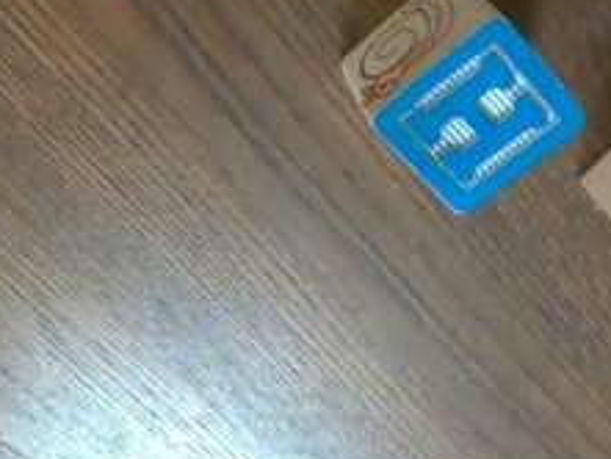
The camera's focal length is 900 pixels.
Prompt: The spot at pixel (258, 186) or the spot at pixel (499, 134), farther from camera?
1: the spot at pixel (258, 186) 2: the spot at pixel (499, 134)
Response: 1

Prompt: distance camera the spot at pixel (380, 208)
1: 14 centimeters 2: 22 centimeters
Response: 2

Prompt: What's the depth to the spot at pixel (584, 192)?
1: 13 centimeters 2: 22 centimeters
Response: 2

